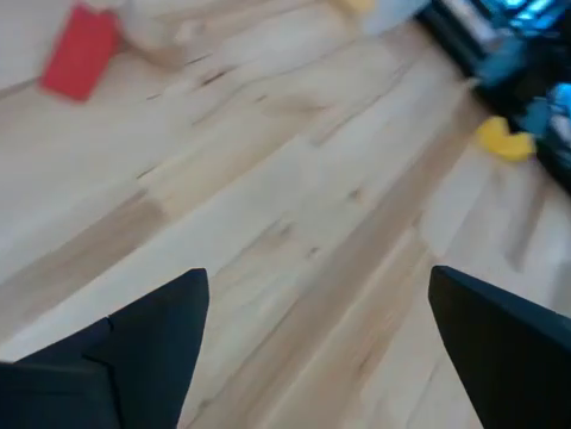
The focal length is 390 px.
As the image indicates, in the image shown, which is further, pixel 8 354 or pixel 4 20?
pixel 4 20

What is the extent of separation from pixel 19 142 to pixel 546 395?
0.904 ft

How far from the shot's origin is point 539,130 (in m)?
0.53

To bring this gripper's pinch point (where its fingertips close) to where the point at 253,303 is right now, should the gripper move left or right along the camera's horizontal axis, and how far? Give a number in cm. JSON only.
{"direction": "left", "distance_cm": 3.1}

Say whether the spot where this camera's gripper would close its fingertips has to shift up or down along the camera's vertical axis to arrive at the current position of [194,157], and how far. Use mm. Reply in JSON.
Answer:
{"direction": "up", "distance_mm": 62}

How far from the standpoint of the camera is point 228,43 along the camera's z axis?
0.35 meters

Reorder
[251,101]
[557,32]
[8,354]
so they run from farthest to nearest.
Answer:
1. [557,32]
2. [251,101]
3. [8,354]

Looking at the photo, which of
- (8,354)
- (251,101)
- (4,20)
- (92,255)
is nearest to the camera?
(8,354)

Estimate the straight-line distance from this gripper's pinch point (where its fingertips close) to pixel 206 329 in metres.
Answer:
0.15

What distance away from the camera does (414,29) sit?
0.53 meters

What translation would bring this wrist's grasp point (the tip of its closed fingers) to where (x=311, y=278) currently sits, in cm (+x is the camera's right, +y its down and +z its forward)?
(1.0, 2.8, 18.1)

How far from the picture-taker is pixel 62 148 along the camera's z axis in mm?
242

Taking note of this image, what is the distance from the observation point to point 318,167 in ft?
1.12

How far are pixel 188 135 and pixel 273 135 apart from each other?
74mm

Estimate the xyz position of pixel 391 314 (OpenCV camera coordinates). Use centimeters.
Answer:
(8.7, 8.1, 31.4)

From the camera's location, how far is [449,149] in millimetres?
450

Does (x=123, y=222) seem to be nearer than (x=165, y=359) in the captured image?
No

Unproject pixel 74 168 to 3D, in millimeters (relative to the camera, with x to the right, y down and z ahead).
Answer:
(-133, -29, 241)

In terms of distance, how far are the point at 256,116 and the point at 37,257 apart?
196mm

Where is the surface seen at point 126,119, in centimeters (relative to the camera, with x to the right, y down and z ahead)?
(-11.2, -6.7, 27.2)

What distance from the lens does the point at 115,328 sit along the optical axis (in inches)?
2.74

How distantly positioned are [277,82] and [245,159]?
0.10m

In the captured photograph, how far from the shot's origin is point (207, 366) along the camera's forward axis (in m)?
0.23

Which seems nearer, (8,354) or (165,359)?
(165,359)

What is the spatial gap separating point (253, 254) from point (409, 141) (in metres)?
0.24

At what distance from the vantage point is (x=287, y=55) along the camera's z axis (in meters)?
0.38

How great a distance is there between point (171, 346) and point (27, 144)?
0.21 m
